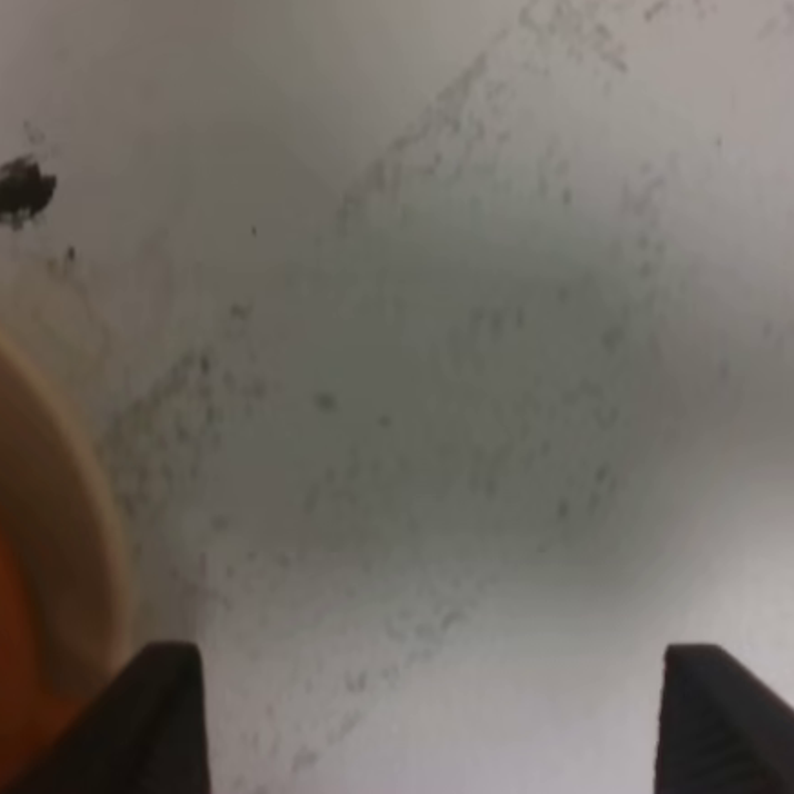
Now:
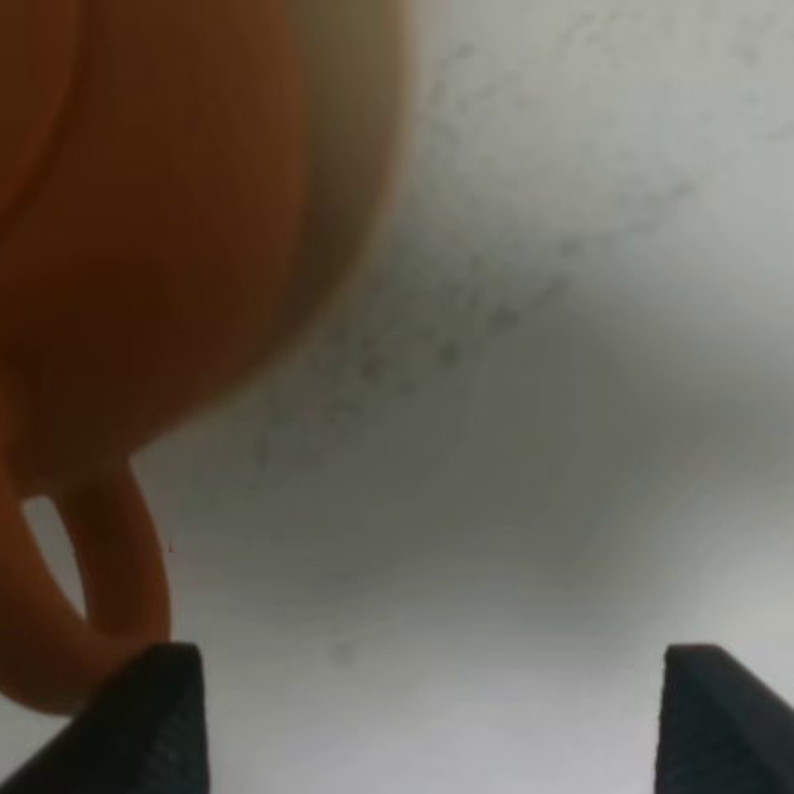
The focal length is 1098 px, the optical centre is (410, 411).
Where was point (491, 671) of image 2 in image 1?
out of view
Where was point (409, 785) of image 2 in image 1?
out of view
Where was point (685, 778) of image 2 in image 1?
on the gripper
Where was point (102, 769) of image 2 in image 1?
on the gripper
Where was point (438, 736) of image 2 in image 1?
out of view
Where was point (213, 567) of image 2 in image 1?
out of view
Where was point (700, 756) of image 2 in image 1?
on the gripper
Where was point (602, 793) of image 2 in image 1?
out of view
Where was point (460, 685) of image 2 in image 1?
out of view
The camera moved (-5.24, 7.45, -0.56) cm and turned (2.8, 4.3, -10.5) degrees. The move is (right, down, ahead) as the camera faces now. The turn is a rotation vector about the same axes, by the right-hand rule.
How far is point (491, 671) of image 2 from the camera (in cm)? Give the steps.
Match in image 1: out of view, so can't triangulate
Estimated depth: about 17.6 cm
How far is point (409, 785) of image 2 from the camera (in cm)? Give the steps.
Match in image 1: out of view, so can't triangulate
Estimated depth: about 17.6 cm
